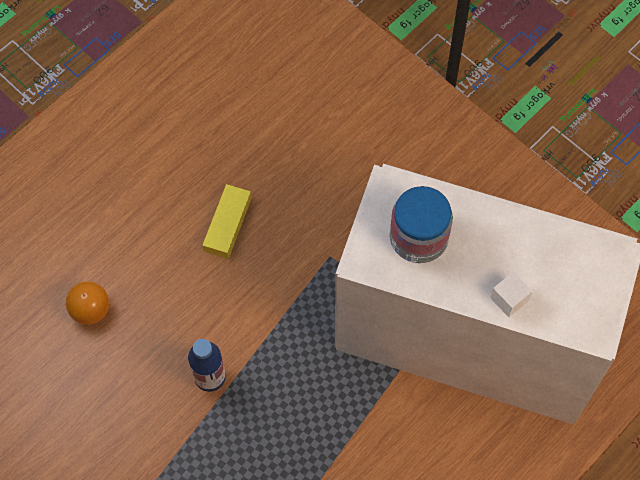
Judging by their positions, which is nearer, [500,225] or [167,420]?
[500,225]

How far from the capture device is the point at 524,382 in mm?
2168

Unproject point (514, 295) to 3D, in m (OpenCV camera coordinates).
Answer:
(0.283, 0.081, 1.961)

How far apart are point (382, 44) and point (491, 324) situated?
781 mm

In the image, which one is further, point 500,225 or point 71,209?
point 71,209

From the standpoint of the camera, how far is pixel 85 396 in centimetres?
230.3

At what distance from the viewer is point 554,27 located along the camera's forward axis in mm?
3388

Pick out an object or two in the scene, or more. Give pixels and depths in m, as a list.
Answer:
- bottle [206, 365]: 2.196 m
- jar [421, 224]: 1.946 m

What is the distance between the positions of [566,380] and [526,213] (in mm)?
271

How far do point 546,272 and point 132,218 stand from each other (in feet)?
2.624

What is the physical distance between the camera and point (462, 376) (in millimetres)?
2241

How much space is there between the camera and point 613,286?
200.9 centimetres

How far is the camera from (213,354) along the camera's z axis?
7.204 feet

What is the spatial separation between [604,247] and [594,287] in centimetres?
6.8

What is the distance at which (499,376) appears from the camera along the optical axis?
7.157 feet

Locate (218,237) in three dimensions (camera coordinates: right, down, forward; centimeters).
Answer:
(-18.0, -0.4, 238.7)

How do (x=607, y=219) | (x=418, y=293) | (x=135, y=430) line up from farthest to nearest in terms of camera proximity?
(x=607, y=219), (x=135, y=430), (x=418, y=293)

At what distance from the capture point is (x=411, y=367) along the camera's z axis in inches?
89.97
